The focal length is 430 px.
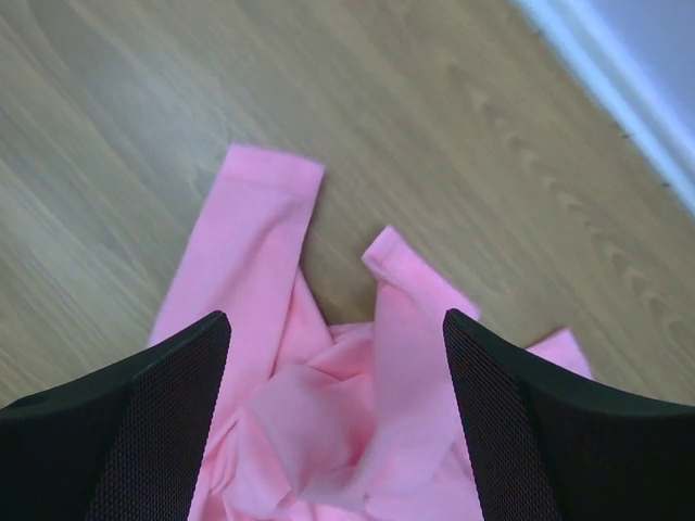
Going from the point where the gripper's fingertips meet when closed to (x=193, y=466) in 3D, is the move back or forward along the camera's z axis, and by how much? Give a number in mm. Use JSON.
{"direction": "back", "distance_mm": 32}

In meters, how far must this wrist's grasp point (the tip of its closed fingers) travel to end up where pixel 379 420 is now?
0.08

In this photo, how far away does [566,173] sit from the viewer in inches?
11.65

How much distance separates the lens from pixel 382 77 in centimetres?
28.5

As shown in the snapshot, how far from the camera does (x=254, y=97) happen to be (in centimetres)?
27.8

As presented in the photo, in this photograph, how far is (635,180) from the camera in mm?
300

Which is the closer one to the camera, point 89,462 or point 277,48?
point 89,462

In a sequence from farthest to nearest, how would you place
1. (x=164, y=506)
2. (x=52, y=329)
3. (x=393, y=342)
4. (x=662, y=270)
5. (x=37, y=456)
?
1. (x=662, y=270)
2. (x=52, y=329)
3. (x=393, y=342)
4. (x=164, y=506)
5. (x=37, y=456)

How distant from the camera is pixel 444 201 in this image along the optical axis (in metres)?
0.29

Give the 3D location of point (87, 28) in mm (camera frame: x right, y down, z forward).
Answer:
(-167, -149, 269)

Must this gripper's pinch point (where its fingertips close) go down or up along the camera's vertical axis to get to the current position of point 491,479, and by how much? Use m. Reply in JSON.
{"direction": "down", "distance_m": 0.032}

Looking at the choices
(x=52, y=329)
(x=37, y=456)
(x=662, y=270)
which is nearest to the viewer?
(x=37, y=456)

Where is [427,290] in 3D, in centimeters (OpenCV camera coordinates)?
(5.0, 1.7, 27.9)

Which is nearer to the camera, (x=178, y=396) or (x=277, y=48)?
(x=178, y=396)

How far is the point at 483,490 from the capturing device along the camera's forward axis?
0.11m

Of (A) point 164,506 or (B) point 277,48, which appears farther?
(B) point 277,48

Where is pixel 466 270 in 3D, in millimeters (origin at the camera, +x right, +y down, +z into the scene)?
(79, 5, 290)

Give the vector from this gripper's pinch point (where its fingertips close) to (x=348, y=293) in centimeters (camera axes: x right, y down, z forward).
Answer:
(0.4, 0.0, 13.4)

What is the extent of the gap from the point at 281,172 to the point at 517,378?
20.9 centimetres

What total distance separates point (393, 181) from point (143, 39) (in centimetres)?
18.5

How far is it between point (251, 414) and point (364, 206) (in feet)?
0.48

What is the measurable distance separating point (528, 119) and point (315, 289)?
0.611 ft

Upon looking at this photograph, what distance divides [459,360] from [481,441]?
0.088 feet

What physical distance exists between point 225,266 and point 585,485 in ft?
0.76

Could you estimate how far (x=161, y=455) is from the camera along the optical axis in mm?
98

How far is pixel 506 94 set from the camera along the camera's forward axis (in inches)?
11.52

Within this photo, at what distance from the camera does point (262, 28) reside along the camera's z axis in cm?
27.9
